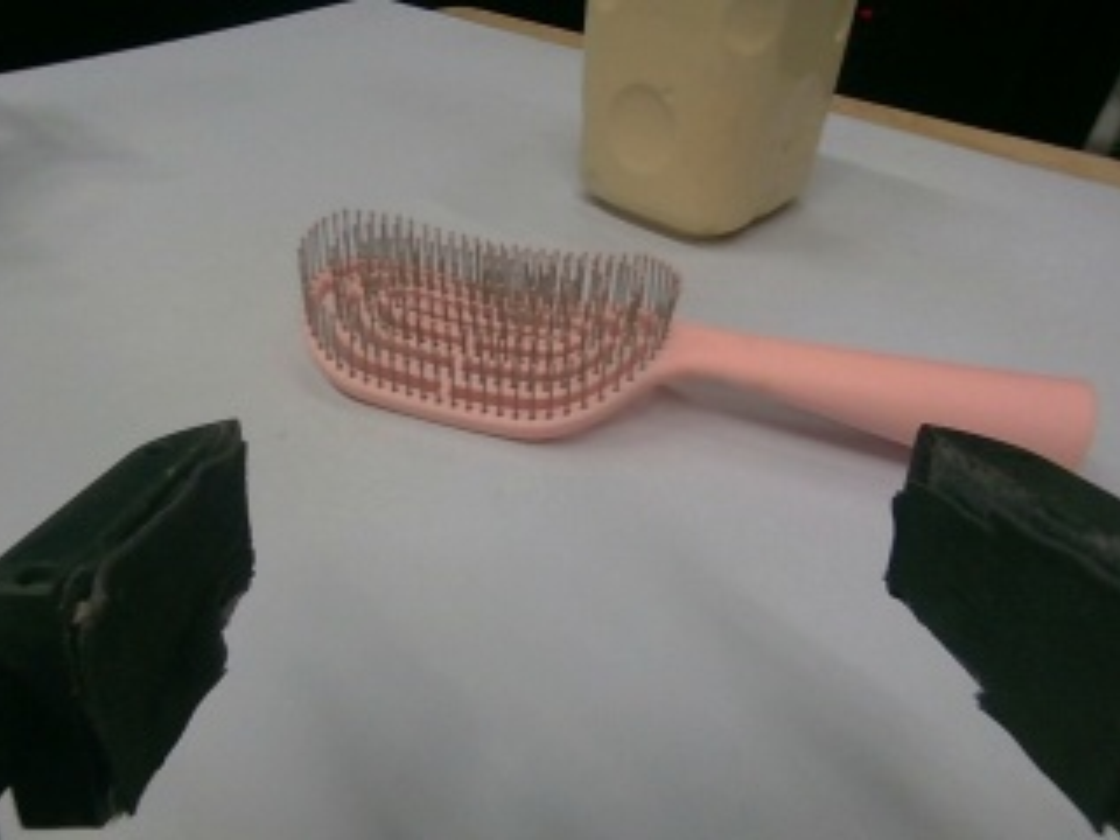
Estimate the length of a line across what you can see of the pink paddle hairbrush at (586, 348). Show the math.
Real size ≈ 21.8 cm
Edge pixels: (307, 304), (1095, 430)
Apparent size = √((1095 − 307)² + (430 − 304)²) = 798 px
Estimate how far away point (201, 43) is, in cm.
55.1
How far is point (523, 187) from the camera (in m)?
0.355
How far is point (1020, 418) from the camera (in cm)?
18.7
